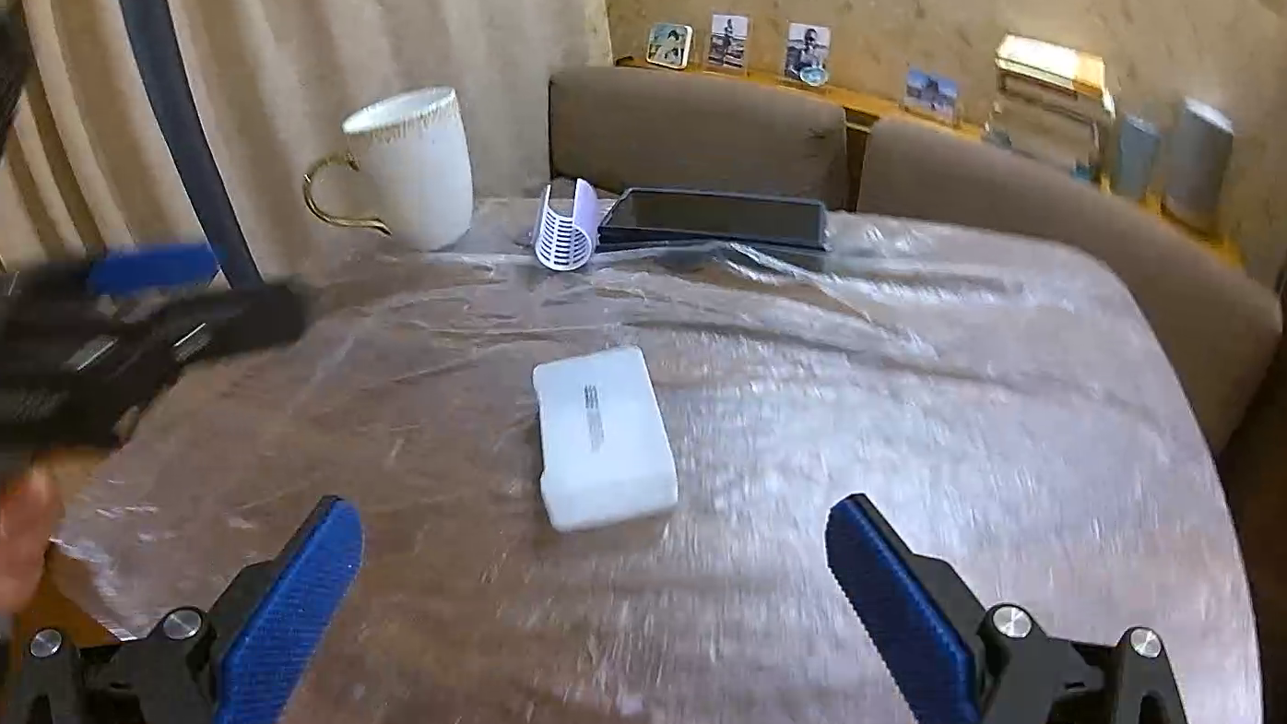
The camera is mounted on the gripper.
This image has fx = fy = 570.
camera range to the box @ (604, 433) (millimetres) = 243
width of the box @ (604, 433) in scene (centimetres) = 5.4
